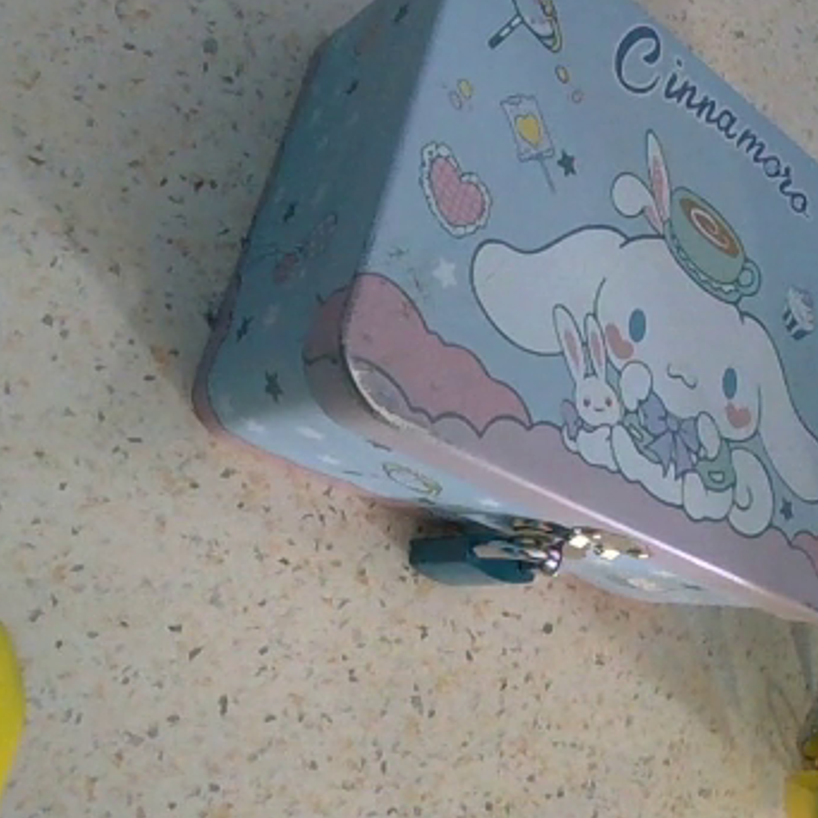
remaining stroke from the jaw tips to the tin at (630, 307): 12.7 centimetres
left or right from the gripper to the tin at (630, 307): right
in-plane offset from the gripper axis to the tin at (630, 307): 4.1 centimetres right, then 2.0 centimetres down
